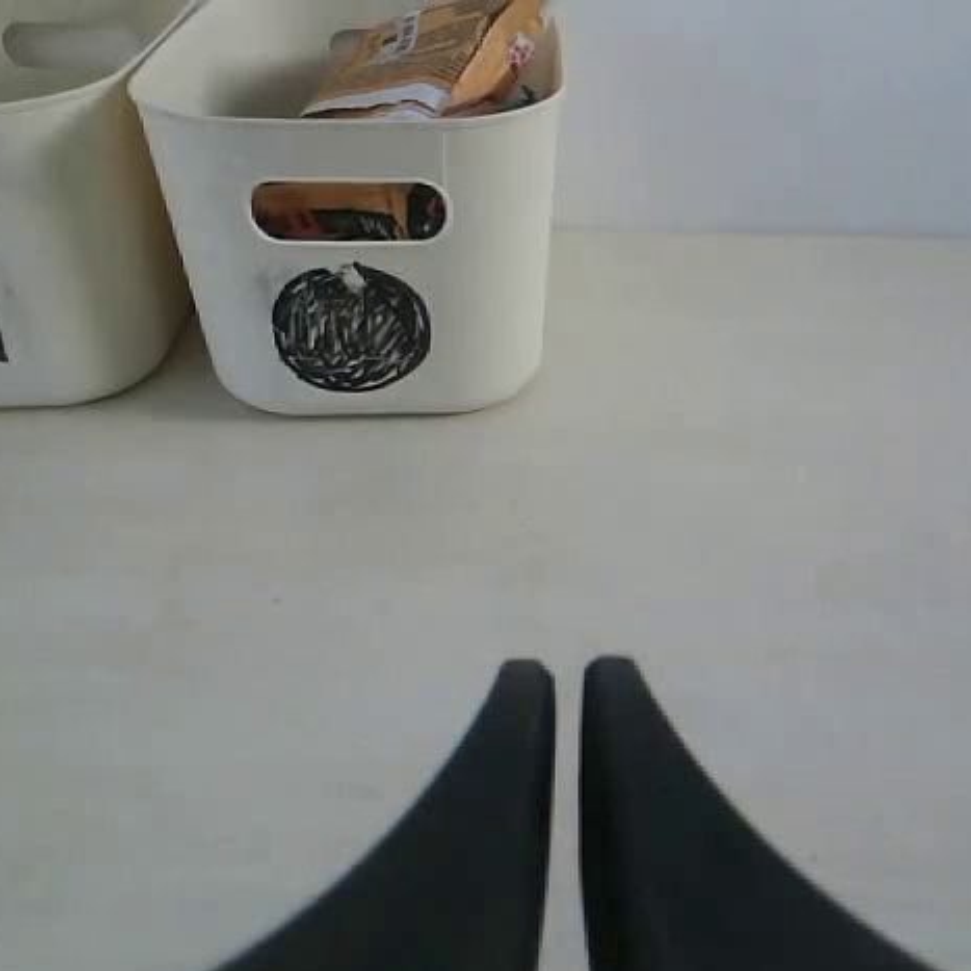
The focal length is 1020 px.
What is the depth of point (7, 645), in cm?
36.3
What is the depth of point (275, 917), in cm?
28.3
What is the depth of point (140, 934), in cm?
27.8
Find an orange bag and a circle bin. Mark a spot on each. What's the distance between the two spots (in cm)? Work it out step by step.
Orange bag: pixel (429, 50), depth ≈ 49.3 cm
Circle bin: pixel (483, 250), depth ≈ 43.1 cm
Offset across the image ≈ 11.2 cm
Depth offset = 49.3 - 43.1 = 6.2 cm
Total distance = √(offset across the image² + depth offset²) = √(11.2² + 6.2²) = 12.8 cm
